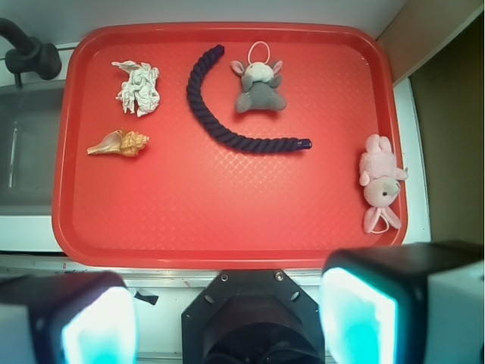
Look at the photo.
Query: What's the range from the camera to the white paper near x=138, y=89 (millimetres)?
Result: 294 mm
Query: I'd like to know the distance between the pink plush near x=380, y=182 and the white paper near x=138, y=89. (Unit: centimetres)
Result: 31.0 cm
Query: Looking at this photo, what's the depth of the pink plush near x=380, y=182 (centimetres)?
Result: 29.0 cm
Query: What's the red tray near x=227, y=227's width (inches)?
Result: 16.6 in
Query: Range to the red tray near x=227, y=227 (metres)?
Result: 0.298 m
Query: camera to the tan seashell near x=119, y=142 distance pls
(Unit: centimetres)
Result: 28.6 cm
